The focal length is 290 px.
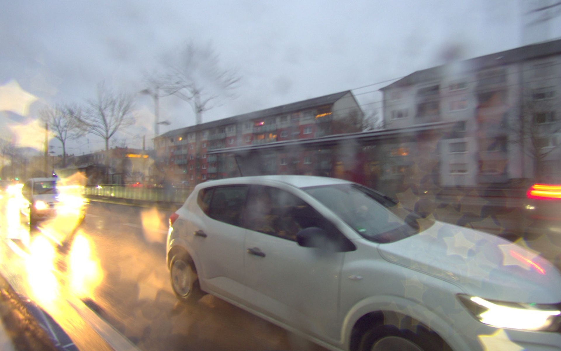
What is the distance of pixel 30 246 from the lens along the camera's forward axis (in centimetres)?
1064

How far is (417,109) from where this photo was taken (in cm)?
4130

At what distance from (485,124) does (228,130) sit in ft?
160

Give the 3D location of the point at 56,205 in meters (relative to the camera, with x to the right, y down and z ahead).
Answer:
(-8.27, 1.12, 10.99)

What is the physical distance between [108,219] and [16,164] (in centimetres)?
6041

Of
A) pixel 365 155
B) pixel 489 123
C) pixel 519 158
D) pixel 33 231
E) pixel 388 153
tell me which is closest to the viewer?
pixel 388 153

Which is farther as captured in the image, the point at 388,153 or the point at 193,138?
the point at 193,138

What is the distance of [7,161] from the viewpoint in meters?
57.3

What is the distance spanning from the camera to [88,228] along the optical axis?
9.27 meters

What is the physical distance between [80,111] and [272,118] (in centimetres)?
3984

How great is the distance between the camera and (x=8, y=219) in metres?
11.8

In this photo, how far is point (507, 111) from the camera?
33.6m

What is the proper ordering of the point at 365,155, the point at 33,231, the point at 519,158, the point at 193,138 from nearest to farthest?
the point at 365,155
the point at 33,231
the point at 519,158
the point at 193,138

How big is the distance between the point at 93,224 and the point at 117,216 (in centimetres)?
209

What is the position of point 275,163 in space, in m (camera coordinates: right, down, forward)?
(-0.01, -0.40, 10.46)

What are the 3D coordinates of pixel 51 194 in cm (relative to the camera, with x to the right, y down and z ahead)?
(-852, 73, 1104)

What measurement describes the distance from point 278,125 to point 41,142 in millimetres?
36705

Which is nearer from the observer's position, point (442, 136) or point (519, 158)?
point (442, 136)

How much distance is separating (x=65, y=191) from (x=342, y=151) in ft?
40.3

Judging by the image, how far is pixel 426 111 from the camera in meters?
40.9

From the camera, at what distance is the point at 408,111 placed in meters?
41.3

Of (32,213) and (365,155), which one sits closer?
(365,155)

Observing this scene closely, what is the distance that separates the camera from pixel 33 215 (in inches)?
417
